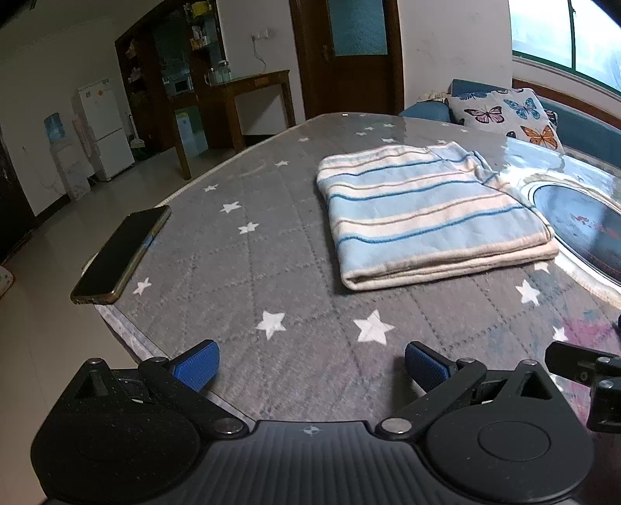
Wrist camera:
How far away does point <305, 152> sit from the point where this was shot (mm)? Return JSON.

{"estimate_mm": 443}

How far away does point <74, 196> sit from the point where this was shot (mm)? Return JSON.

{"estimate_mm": 2886}

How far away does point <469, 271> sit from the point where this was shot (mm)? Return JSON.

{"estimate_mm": 195}

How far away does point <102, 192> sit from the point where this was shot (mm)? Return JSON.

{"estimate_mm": 2784}

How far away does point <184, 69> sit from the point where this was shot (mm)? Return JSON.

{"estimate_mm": 3039}

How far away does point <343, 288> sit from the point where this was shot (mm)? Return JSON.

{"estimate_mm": 207}

